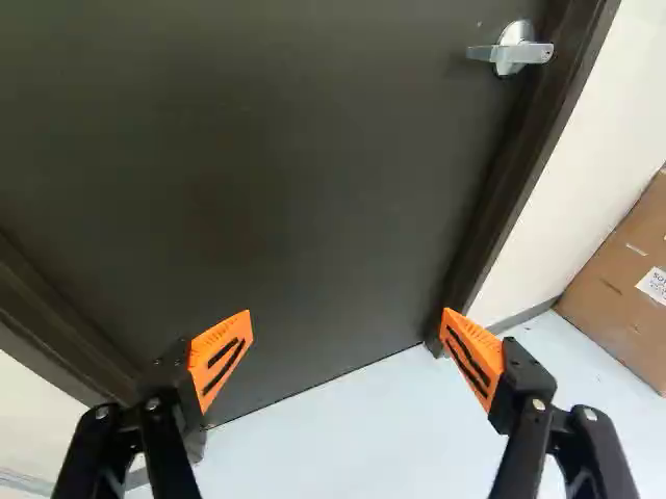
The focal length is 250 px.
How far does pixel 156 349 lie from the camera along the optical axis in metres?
0.526

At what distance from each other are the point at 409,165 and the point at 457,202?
20.1 centimetres

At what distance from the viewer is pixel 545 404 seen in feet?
0.350

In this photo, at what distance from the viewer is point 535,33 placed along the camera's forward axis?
42.5cm

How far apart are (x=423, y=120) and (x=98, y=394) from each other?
29.66 inches

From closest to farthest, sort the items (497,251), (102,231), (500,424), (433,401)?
(500,424), (102,231), (497,251), (433,401)

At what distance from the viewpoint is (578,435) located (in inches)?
3.74

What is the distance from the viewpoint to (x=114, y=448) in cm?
9.8

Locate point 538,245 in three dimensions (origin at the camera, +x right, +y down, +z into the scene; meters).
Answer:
(0.637, -0.044, 0.806)

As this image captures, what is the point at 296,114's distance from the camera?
35.6cm

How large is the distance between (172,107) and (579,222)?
1115 millimetres

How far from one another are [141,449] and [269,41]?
39.5 cm

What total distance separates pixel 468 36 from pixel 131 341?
2.657 ft

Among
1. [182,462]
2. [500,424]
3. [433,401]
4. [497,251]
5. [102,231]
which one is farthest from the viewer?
[433,401]

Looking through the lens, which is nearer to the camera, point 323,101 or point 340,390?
point 323,101

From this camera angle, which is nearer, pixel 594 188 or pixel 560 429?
pixel 560 429

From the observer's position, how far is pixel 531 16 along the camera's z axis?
40.6 centimetres

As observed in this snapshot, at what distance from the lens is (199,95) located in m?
0.301

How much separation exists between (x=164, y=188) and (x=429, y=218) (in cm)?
53.2

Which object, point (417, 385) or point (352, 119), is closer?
point (352, 119)

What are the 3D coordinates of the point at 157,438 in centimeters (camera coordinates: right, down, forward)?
(-6.9, 6.7, 9.1)

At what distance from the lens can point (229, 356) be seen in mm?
155

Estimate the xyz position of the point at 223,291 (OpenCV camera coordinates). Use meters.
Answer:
(-0.242, 0.065, 0.503)
